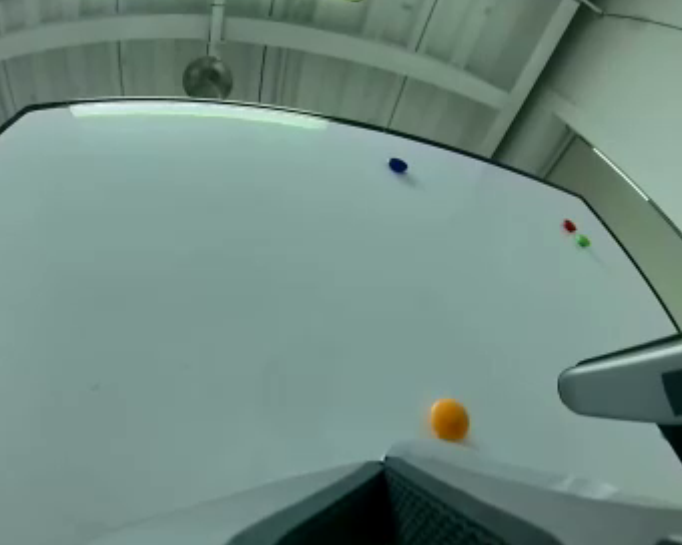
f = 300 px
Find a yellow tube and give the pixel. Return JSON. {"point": null}
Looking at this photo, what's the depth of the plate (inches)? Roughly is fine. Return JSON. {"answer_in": null}
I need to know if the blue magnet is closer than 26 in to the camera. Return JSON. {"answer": true}
